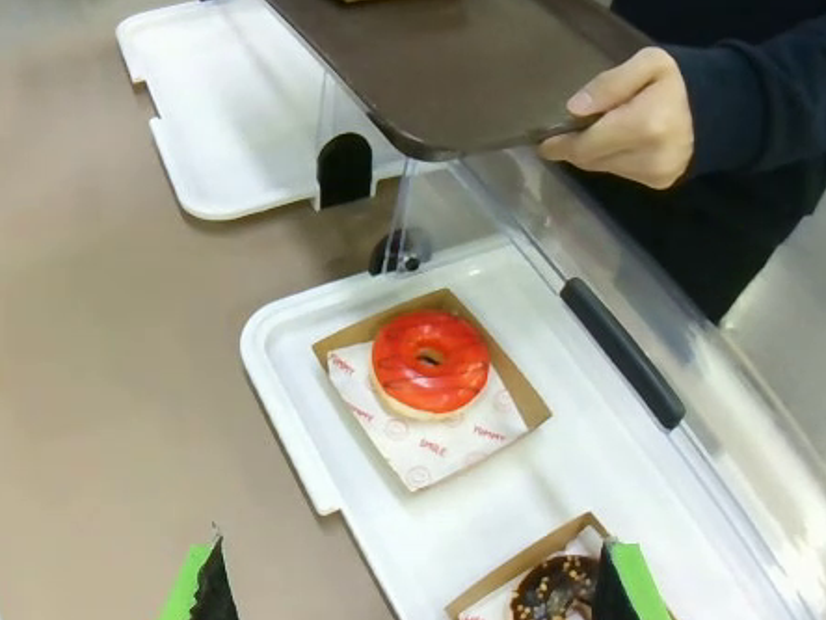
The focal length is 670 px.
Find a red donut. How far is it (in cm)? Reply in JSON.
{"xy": [428, 352], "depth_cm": 50.8}
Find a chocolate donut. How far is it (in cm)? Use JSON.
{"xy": [557, 589], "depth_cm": 41.5}
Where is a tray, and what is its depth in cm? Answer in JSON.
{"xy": [466, 73], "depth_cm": 41.0}
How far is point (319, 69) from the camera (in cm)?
77.1
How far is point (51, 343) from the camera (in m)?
0.519
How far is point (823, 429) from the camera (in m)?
1.721
